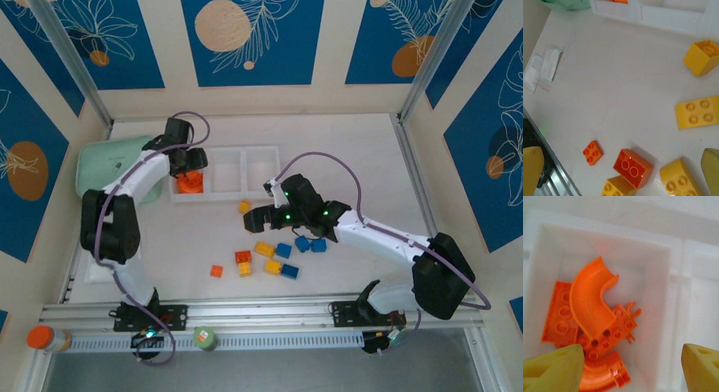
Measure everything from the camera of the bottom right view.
The left/right displacement of the flat brick @ column 559, row 319 relative to the tool tip is 2.8 inches left.
Ignoring sideways offset, the flat brick @ column 559, row 319 is ahead of the fingertips along the approach axis by 2.6 inches.
